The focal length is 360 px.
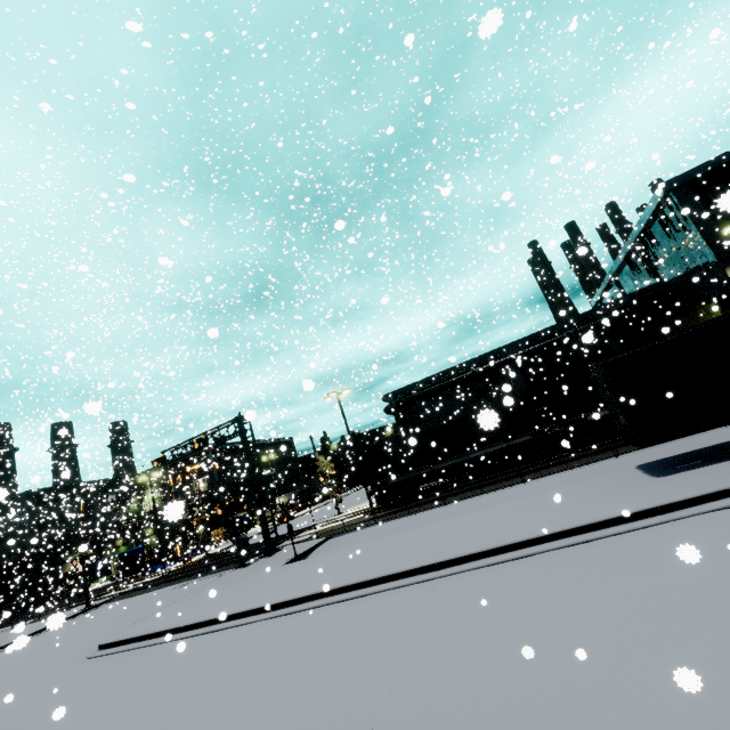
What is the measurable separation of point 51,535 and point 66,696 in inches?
2189

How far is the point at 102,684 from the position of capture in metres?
10.1

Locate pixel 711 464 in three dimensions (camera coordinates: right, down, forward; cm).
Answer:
(964, 278, 1016)

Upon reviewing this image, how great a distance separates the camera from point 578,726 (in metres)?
3.79

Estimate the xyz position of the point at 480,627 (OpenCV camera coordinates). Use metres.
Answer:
(2.01, 4.57, 6.34)

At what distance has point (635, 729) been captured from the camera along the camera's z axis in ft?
11.6

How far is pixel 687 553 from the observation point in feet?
9.59

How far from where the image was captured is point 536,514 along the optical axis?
11.1 meters

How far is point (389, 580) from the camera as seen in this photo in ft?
33.4

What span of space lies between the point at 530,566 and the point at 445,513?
30.5 ft

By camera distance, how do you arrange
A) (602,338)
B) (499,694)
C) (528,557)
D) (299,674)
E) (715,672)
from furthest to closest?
(602,338), (528,557), (299,674), (499,694), (715,672)

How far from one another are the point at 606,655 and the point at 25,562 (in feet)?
226

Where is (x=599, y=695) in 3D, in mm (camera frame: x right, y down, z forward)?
(2631, 3707, 4098)

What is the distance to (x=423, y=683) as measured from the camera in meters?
5.35

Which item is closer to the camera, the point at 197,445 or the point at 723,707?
the point at 723,707

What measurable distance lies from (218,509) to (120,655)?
32.3 ft

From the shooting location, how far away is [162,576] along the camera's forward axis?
30.4m

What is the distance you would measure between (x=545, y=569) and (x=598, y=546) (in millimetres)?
1339

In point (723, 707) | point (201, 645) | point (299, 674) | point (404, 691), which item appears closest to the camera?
point (723, 707)

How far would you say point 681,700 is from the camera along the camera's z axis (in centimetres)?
368

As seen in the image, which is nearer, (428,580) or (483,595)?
(483,595)

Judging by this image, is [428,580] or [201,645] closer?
[428,580]

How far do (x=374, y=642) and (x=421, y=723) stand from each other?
277 cm
